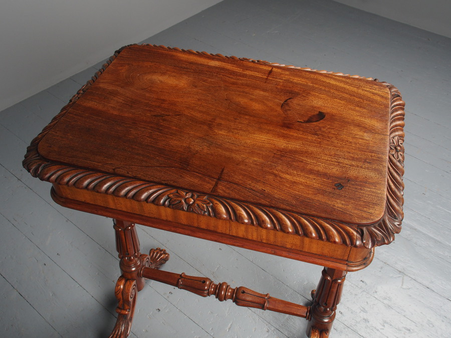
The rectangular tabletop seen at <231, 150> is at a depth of 1.25 meters.
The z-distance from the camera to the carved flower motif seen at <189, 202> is 1.15 meters.
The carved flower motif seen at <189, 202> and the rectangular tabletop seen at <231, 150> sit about 0.15 meters from each other.
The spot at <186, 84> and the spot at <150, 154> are 0.25 meters apart.
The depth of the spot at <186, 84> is 1.42 meters.
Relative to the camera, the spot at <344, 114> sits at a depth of 1.34 meters.
